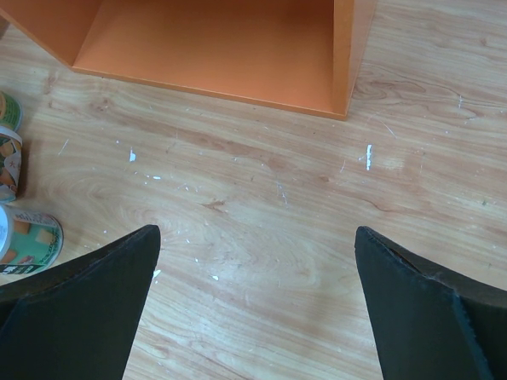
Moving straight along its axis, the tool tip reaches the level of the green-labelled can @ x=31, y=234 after 9.2 cm.
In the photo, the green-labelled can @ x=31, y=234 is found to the left of the gripper.
